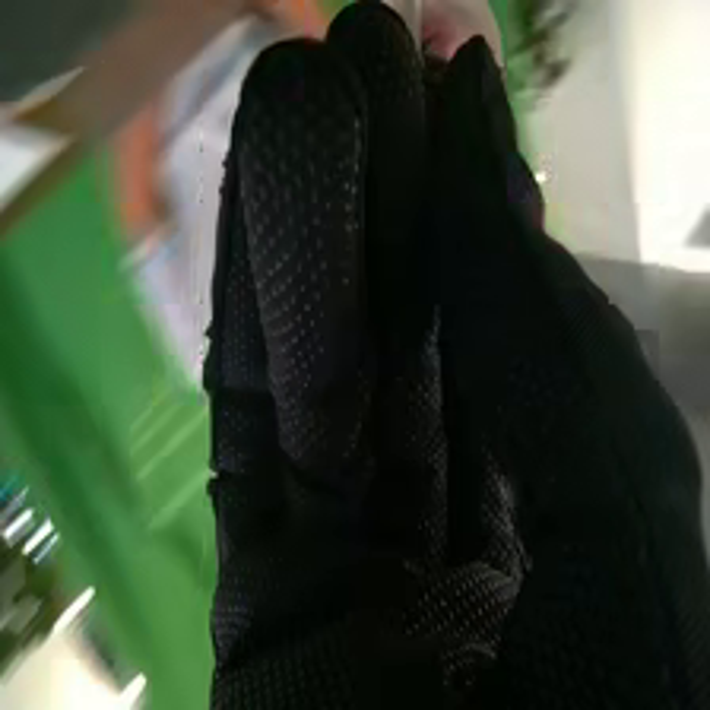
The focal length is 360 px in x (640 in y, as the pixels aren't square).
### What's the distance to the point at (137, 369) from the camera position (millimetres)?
Close to 992 mm.

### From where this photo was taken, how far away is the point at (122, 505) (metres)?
It's 1.022 m away.

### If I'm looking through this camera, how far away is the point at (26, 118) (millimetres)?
Somewhere near 222 mm.

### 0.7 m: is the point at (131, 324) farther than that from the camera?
yep

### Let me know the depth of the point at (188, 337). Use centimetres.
77.9 cm from the camera.

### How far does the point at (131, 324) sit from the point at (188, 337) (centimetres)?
31.3 cm

